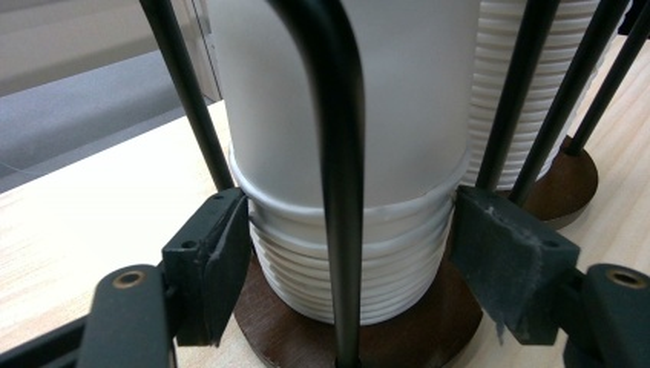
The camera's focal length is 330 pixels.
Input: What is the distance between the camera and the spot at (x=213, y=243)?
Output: 70 millimeters.
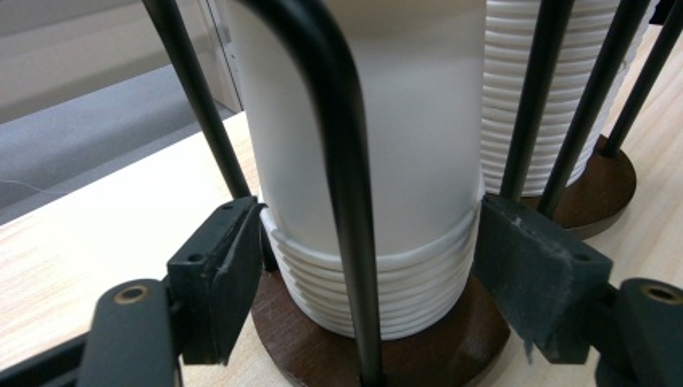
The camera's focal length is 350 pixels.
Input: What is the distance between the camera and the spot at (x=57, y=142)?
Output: 1573 millimeters.
